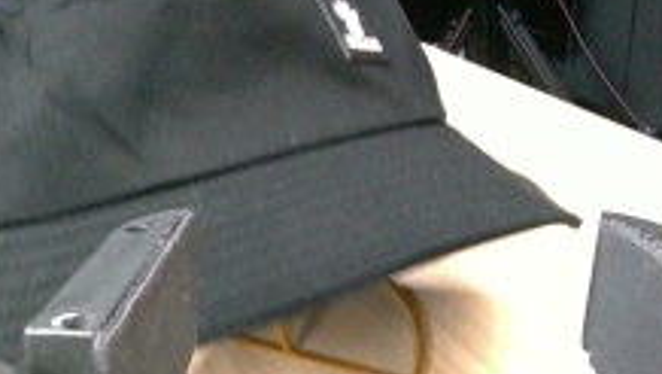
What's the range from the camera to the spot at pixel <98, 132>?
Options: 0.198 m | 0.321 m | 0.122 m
0.198 m
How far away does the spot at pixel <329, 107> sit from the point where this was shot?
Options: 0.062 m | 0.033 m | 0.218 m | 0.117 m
0.218 m
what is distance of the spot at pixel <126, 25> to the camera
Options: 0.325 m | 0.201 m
0.201 m
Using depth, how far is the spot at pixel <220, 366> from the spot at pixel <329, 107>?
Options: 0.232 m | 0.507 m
0.232 m
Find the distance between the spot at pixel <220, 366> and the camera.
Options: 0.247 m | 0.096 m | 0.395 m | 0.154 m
0.395 m
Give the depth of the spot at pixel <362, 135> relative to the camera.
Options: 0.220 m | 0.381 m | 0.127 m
0.220 m
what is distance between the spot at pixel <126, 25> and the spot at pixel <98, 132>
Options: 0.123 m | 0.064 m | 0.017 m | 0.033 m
0.033 m
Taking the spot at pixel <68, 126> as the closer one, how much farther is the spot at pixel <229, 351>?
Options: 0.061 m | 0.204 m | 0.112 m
0.204 m
